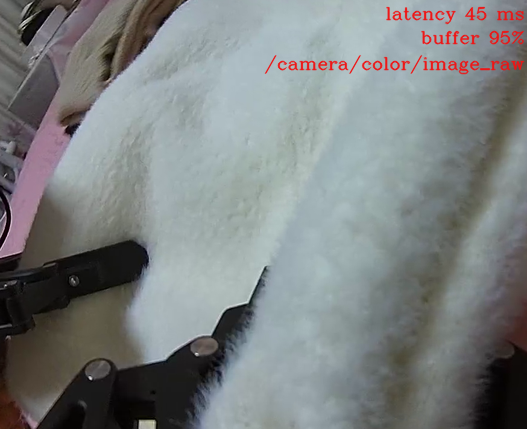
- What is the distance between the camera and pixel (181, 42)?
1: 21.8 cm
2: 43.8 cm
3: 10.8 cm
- 1
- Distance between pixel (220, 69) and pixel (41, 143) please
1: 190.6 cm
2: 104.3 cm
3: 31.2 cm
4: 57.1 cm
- 2
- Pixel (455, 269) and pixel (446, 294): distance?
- 0.6 cm
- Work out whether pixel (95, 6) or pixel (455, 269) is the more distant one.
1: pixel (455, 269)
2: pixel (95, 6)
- 2
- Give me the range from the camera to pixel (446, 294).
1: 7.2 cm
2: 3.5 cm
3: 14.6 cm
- 1
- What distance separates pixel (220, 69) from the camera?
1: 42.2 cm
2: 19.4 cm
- 2
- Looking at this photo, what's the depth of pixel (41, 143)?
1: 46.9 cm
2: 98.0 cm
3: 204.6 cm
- 2
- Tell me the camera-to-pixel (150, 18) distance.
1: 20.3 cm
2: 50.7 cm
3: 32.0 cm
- 2
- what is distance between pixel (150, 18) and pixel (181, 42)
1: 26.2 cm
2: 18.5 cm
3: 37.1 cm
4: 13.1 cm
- 3
